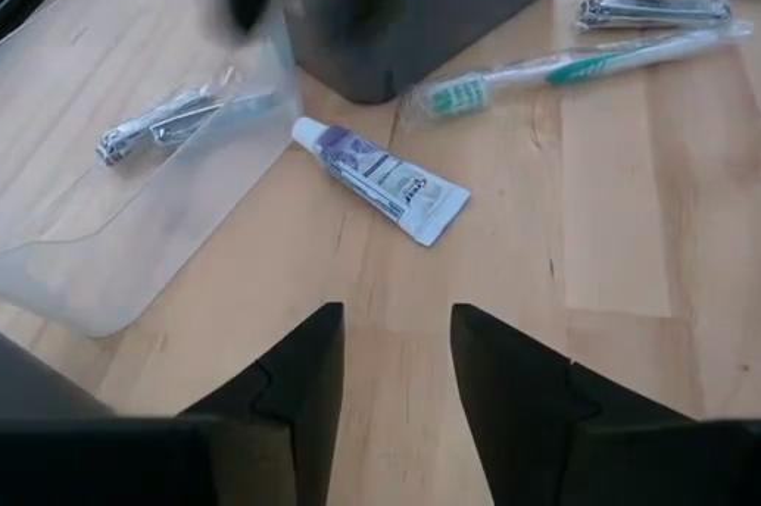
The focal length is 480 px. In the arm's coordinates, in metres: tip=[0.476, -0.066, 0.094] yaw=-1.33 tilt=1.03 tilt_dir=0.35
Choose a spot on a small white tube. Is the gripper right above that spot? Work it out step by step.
Small white tube: pixel (381, 197)
Going straight down, the gripper lands at: (425, 443)
Offset right in the picture ≈ -0.010 m
Offset up in the picture ≈ 0.113 m
Picture right, in the arm's axes = (cos(yaw), sin(yaw)) = (cos(-1.33), sin(-1.33)) = (0.238, -0.971)
Picture up, in the arm's axes = (-sin(yaw), cos(yaw)) = (0.971, 0.238)
Move = offset right * picture right + offset up * picture up = -0.010 * (0.238, -0.971) + 0.113 * (0.971, 0.238) = (0.107, 0.037) m
Target = tip + move = (0.476, -0.066) + (0.107, 0.037) = (0.583, -0.029) m
Length of the move = sqrt(0.107^2 + 0.037^2) = 0.113 m
Lined up (within 0.02 m)? 0.113 >= 0.02, so no
